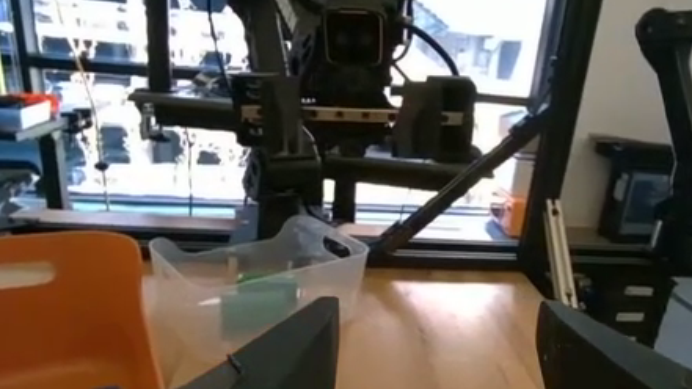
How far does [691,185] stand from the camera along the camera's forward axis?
2.293 feet

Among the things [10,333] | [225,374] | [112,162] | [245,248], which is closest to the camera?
[225,374]

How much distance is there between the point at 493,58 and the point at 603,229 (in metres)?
1.454

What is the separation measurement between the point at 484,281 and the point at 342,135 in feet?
1.179

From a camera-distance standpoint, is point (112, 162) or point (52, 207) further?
point (112, 162)

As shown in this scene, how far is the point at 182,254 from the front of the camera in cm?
56.2

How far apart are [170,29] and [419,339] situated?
0.930m

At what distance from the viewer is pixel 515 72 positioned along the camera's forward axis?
137.04 inches

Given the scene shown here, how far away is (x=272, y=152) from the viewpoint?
421mm

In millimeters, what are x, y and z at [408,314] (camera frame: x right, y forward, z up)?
(74, 587, -142)

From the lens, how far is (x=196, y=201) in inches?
125.31

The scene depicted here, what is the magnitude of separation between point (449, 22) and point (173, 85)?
8.348 ft

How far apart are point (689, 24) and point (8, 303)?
84.8cm

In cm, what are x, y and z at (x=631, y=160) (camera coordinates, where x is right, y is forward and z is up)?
(195.0, 331.5, 23.4)

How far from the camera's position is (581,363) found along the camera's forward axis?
0.258ft

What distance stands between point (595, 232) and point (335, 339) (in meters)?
3.925

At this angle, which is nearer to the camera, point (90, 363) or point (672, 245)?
point (90, 363)

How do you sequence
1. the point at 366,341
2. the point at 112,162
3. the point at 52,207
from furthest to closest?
the point at 112,162 → the point at 52,207 → the point at 366,341

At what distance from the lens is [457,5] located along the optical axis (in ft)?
10.936

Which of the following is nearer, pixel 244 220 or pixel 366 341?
pixel 366 341

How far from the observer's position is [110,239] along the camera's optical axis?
436 mm

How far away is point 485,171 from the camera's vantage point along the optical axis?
0.676 m

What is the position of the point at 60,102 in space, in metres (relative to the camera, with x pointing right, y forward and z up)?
(-1.158, 2.209, 0.369)
